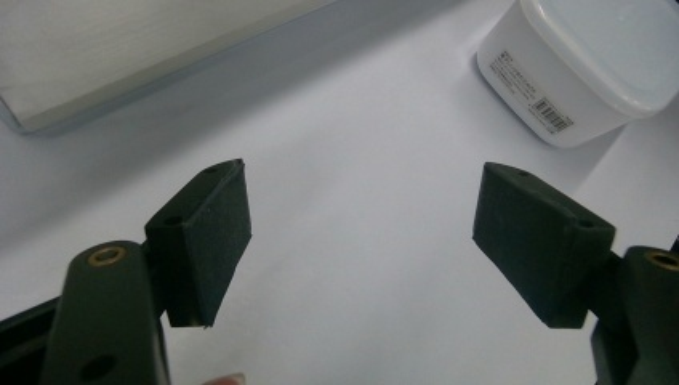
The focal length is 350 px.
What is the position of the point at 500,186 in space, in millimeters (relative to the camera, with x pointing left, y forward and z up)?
(-45, 97, 2)

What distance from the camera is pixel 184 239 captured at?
71 millimetres

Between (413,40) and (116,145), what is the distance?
210mm

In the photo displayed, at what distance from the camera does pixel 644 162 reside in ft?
0.932

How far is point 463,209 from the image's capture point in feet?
0.723

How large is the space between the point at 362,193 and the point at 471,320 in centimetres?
9.5

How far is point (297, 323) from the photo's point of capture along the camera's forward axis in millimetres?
171

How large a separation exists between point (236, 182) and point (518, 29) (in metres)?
0.218

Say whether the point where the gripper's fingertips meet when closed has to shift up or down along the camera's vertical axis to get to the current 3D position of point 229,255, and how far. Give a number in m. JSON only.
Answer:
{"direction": "down", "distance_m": 0.021}

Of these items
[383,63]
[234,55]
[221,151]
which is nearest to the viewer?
[221,151]

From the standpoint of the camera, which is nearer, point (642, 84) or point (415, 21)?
point (642, 84)

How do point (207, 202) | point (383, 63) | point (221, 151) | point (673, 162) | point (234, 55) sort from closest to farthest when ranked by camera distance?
point (207, 202) → point (221, 151) → point (234, 55) → point (383, 63) → point (673, 162)

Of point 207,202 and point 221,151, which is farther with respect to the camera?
point 221,151

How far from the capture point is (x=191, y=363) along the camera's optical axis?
0.153 metres

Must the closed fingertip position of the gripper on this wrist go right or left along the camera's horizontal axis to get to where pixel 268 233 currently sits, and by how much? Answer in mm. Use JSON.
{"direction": "left", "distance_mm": 42}

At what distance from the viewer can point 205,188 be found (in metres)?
0.086

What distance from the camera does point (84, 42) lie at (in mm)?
175

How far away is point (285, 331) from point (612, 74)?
231 millimetres

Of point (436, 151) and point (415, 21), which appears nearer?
point (436, 151)

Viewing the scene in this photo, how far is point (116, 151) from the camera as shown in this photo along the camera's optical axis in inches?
6.91

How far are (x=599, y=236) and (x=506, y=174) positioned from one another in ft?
0.097

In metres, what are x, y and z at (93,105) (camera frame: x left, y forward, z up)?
(0.123, 0.173, 0.044)

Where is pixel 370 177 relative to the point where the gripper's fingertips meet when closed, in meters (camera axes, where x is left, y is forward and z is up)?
(-0.014, 0.103, 0.005)

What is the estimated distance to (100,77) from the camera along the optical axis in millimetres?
171

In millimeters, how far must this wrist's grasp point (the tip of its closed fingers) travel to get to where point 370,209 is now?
97

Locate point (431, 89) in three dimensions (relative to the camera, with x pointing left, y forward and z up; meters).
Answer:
(-0.066, 0.248, 0.074)

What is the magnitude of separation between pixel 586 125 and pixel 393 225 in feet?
0.486
